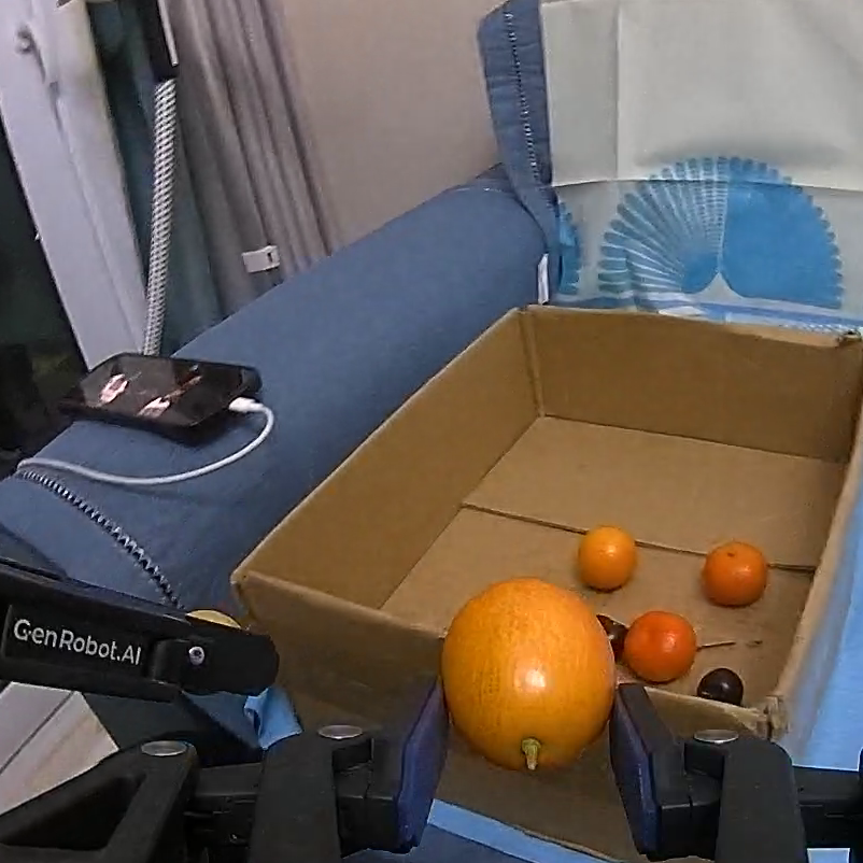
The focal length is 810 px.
- the small round yellow-brown fruit @ 528,667 width (cm): 2.8
